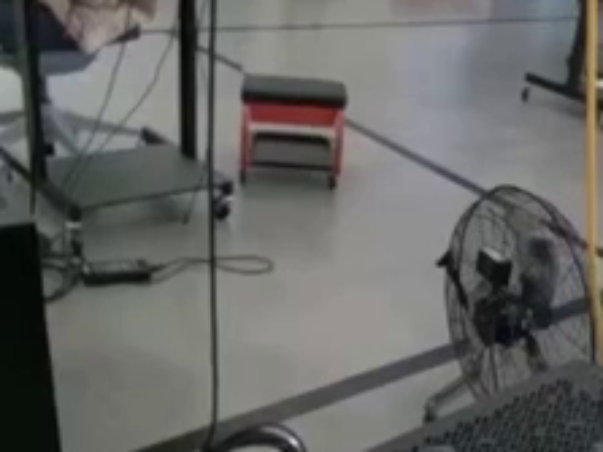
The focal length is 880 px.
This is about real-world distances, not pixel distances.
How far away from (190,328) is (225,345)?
0.137 m

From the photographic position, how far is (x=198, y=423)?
6.775 ft

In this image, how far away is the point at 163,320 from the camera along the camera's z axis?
98.69 inches

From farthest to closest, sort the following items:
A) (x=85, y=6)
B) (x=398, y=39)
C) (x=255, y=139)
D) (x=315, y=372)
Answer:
(x=398, y=39) → (x=255, y=139) → (x=85, y=6) → (x=315, y=372)

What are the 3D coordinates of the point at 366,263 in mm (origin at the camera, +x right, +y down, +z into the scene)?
(220, 128, 2890)

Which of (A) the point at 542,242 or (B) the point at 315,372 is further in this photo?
(B) the point at 315,372

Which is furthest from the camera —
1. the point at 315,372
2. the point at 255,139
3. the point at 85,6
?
the point at 255,139

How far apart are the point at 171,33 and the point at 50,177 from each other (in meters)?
0.950

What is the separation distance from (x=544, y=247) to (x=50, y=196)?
5.933ft

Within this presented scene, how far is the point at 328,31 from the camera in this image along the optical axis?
5.586 metres

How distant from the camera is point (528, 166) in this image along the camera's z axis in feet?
12.608

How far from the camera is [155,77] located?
3.781m

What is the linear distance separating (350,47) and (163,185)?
2.572 meters

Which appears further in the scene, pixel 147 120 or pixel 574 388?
pixel 147 120

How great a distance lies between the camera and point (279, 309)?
259.8 cm

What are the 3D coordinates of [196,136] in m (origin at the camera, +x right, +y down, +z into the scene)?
(-0.374, -0.321, 3.402)

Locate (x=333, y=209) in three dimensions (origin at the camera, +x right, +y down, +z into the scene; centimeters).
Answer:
(13.0, -5.4, 328.1)

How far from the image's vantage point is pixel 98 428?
6.701 ft

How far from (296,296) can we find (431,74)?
284.3 centimetres

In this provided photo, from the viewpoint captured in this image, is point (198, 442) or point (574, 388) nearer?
point (574, 388)

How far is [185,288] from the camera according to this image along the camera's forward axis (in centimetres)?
269.7

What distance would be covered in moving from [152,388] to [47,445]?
1.465 feet

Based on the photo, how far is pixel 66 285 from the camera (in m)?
2.663
